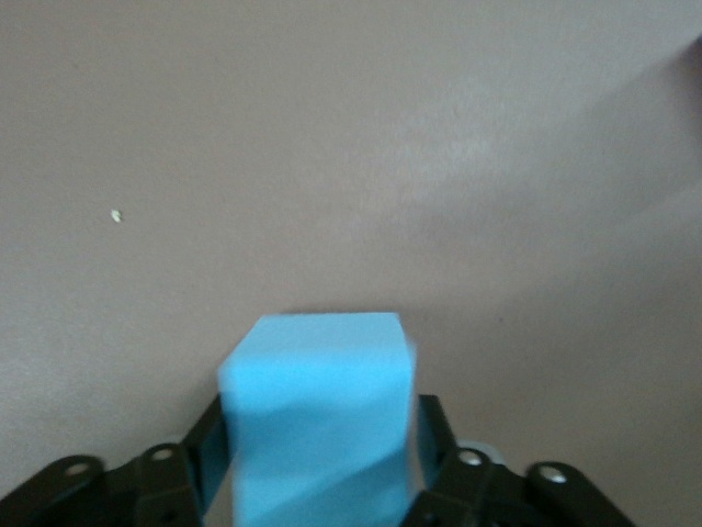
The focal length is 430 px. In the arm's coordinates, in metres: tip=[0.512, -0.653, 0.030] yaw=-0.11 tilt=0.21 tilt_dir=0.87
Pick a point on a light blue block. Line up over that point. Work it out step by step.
Light blue block: at (315, 387)
Going straight down, the gripper lands at: (327, 429)
Gap right in the image ≈ -0.004 m
Gap up in the image ≈ 0.021 m
Image right, in the arm's axes = (cos(yaw), sin(yaw)) = (cos(-0.11), sin(-0.11)) = (0.994, -0.110)
Image up, in the arm's axes = (-sin(yaw), cos(yaw)) = (0.110, 0.994)
Move = gap right × image right + gap up × image up = -0.004 × (0.994, -0.110) + 0.021 × (0.110, 0.994) = (-0.002, 0.021) m
New position = tip + move = (0.512, -0.653) + (-0.002, 0.021) = (0.510, -0.632) m
Length of the move = √((-0.002)² + 0.021²) = 0.021 m
Lined up already (within 0.02 m)? 0.021 ≥ 0.02, so no
